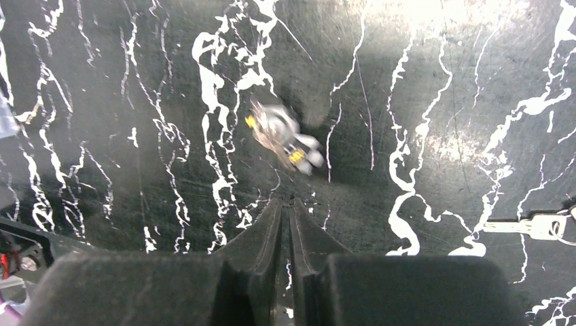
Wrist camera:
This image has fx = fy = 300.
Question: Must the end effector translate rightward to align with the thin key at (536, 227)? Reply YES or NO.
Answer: YES

